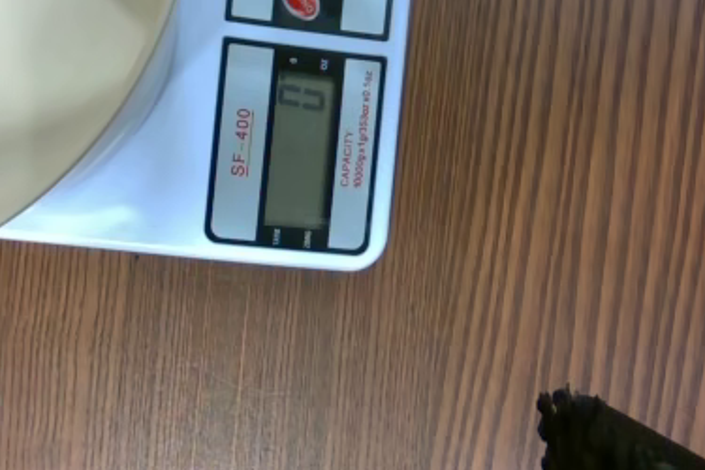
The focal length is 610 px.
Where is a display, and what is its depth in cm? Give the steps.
Position in the image: (297, 183)
Edges: (294, 226), (309, 73)
Apparent size = √((309 - 294)² + (226 - 73)²) = 154 px
True size ≈ 5.1 cm
Depth = focal length · true size / apparent size = 610 · 5.1 / 154 = 20.2 cm
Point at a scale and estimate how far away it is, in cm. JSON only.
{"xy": [247, 177], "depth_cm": 20.2}
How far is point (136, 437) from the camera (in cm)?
22.6
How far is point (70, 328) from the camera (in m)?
0.225
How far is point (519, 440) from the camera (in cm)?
22.5
